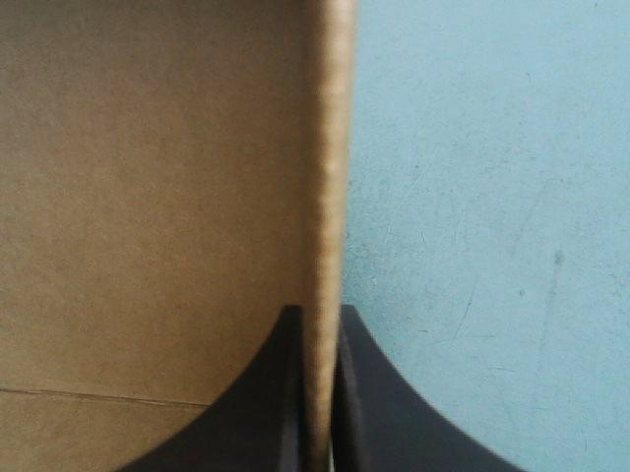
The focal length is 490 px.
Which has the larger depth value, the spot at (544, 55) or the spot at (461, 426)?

The spot at (544, 55).

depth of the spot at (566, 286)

Roughly 0.35 m.

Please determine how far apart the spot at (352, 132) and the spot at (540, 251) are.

Roughly 0.16 m.

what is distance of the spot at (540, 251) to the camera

Roughly 0.35 m.

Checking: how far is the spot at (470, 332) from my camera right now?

Roughly 0.34 m.

